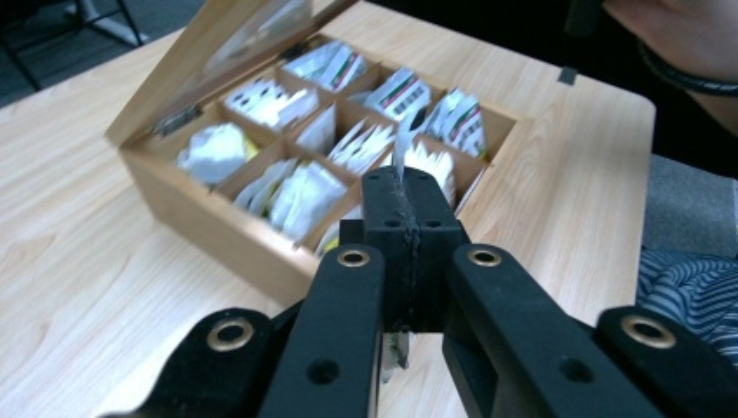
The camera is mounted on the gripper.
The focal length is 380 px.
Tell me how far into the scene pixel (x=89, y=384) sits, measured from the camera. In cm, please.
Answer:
Looks like 22.8 cm.
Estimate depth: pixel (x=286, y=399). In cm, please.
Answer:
It's 4.8 cm away.
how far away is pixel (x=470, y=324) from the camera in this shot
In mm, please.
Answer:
About 69 mm from the camera.
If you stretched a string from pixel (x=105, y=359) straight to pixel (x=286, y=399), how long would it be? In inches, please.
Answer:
Looks like 10.1 in.
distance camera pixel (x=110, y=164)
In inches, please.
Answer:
About 13.5 in from the camera.
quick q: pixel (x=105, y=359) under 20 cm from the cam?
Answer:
no
